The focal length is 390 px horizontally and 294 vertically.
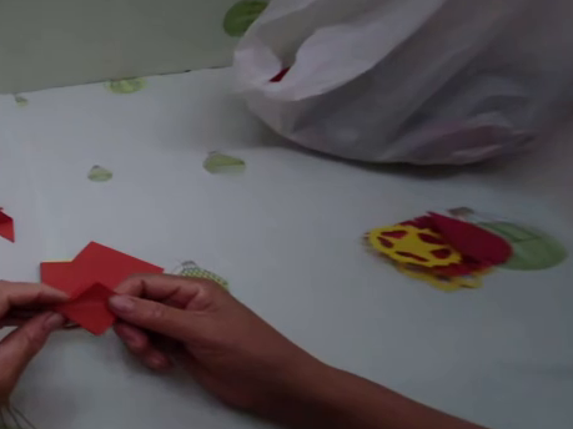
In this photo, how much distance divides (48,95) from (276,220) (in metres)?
0.38

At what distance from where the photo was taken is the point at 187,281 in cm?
27.0

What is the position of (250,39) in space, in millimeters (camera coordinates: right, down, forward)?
(-24, -210, 407)

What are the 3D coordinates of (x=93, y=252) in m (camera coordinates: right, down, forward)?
(-0.142, 0.046, 0.326)

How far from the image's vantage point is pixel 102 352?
0.27m

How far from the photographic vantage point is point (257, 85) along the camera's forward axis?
41.6 cm

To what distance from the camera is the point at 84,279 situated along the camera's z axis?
30.0 cm

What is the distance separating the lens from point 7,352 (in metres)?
0.17

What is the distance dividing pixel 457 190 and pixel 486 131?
7.4 cm

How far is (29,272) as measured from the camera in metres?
0.29

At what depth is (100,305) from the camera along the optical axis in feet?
0.77

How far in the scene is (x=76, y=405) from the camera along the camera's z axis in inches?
9.37

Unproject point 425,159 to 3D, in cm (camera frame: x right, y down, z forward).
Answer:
(11.0, -6.8, 50.9)

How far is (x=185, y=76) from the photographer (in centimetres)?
62.2
